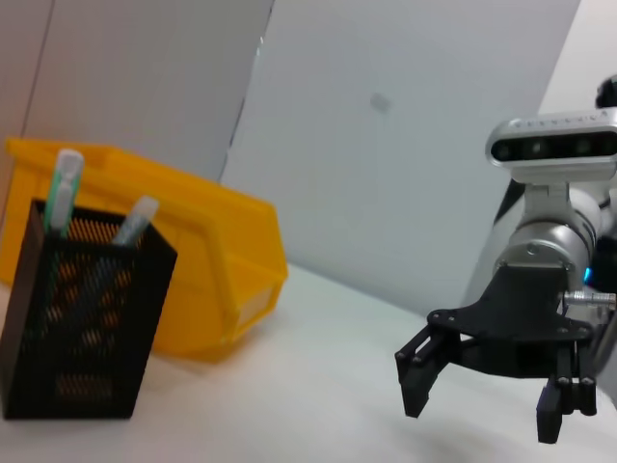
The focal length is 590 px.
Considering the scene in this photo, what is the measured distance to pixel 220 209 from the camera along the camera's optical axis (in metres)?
0.552

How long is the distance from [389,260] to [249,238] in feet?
1.149

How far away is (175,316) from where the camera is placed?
1.462 feet

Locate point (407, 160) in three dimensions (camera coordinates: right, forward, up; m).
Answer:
(0.149, 0.829, 0.104)

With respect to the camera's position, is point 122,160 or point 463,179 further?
point 463,179

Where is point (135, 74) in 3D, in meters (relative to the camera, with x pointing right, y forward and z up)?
(-0.176, 0.624, 0.169)

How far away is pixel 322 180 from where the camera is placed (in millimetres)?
860

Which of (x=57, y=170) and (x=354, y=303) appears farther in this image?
(x=354, y=303)

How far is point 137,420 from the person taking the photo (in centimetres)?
36.1

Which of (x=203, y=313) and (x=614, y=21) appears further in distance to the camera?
(x=614, y=21)

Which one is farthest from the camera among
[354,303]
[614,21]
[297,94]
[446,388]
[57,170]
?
[614,21]

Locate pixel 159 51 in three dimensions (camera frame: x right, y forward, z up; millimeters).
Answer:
(-156, 648, 200)

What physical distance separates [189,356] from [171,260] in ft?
0.510

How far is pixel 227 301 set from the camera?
429mm

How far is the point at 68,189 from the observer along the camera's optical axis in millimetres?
359

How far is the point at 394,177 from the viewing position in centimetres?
83.6

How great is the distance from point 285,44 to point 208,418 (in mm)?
610

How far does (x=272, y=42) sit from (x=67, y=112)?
387 mm

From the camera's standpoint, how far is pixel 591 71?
7.600 feet

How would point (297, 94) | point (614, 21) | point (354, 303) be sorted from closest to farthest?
1. point (354, 303)
2. point (297, 94)
3. point (614, 21)

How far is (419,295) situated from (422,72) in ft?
1.026

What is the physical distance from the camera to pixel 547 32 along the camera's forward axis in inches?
30.38

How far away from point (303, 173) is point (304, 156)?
0.95 inches
